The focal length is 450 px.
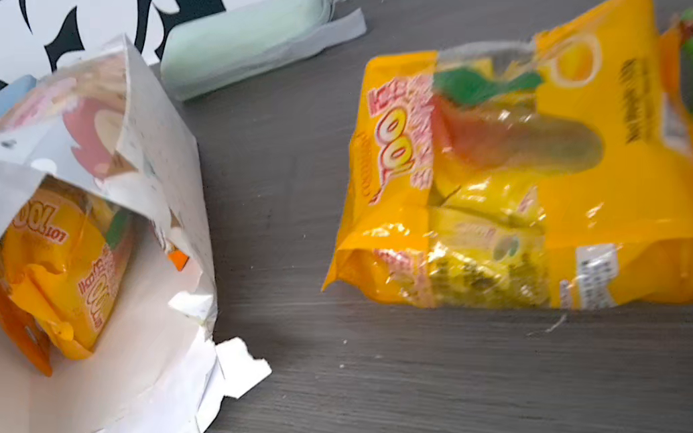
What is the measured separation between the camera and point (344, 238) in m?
0.25

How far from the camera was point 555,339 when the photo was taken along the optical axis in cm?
25.6

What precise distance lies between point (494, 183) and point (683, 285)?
0.08m

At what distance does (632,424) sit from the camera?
230 mm

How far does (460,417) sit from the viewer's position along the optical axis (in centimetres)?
24.5

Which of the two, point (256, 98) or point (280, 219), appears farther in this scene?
point (256, 98)

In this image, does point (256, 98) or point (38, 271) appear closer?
point (38, 271)

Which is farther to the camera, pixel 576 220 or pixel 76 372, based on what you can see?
pixel 76 372

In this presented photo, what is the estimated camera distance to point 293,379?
0.28m

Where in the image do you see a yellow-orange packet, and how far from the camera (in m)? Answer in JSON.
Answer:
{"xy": [53, 267], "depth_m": 0.245}

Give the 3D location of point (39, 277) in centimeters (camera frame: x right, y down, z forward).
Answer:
(-19.0, 3.5, 24.0)

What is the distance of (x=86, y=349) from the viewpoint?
309mm

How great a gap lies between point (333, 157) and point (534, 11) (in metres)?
0.17

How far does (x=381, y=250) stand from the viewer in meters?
0.24

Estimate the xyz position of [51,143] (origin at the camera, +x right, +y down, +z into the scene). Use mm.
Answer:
(-137, -33, 186)

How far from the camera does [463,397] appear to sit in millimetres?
250

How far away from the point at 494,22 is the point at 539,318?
8.68 inches

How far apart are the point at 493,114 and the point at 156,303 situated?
252mm
